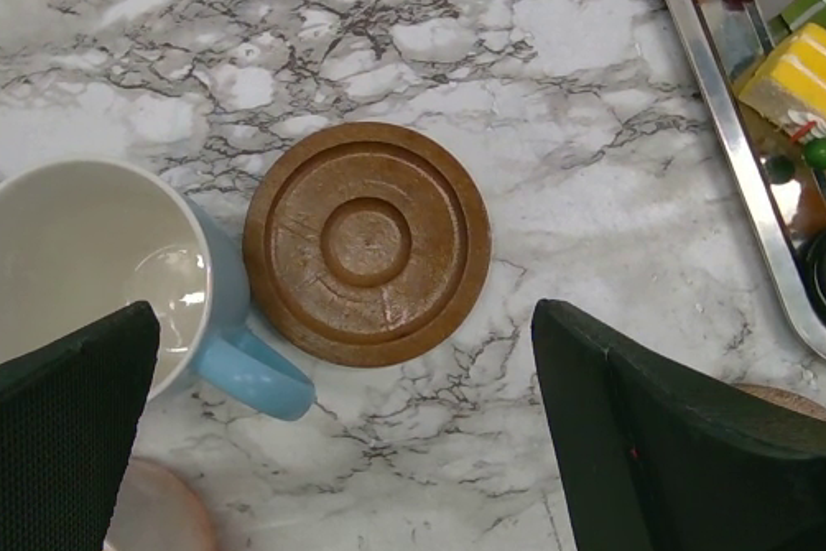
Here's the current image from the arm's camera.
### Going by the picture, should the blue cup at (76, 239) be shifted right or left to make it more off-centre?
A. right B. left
B

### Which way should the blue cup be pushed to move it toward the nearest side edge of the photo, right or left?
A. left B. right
A

